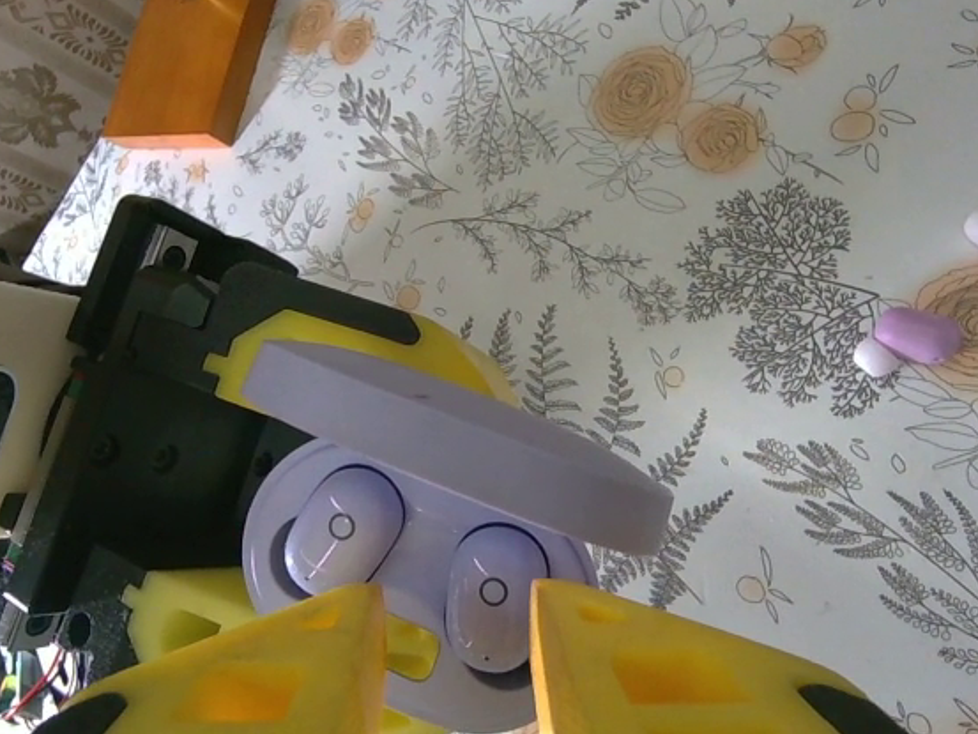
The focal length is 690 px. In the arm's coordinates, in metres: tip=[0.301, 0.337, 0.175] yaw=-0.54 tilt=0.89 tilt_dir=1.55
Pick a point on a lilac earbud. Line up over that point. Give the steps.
Lilac earbud: pixel (906, 335)
Going straight down, the gripper lands at: (481, 611)
Error right in the image: about 0.067 m
Error up in the image: about 0.068 m
Image right, in the arm's axes = (cos(yaw), sin(yaw)) = (cos(-0.54), sin(-0.54)) = (0.858, -0.514)
Image up, in the arm's axes = (-sin(yaw), cos(yaw)) = (0.514, 0.858)
Move = error right * image right + error up * image up = 0.067 * (0.858, -0.514) + 0.068 * (0.514, 0.858) = (0.092, 0.024) m
Goal = tip + move = (0.301, 0.337) + (0.092, 0.024) = (0.393, 0.361) m
Length of the move = sqrt(0.092^2 + 0.024^2) = 0.095 m
Lined up before moving (within 0.02 m)? 0.095 >= 0.02, so no
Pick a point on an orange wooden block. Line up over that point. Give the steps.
Orange wooden block: pixel (193, 52)
Going straight down, the gripper lands at: (481, 611)
Error right in the image: about -0.264 m
Error up in the image: about 0.314 m
Image right, in the arm's axes = (cos(yaw), sin(yaw)) = (cos(-0.54), sin(-0.54)) = (0.858, -0.514)
Image up, in the arm's axes = (-sin(yaw), cos(yaw)) = (0.514, 0.858)
Move = error right * image right + error up * image up = -0.264 * (0.858, -0.514) + 0.314 * (0.514, 0.858) = (-0.065, 0.405) m
Goal = tip + move = (0.301, 0.337) + (-0.065, 0.405) = (0.236, 0.742) m
Length of the move = sqrt((-0.065)^2 + 0.405^2) = 0.410 m
Lined up before moving (within 0.02 m)? 0.410 >= 0.02, so no
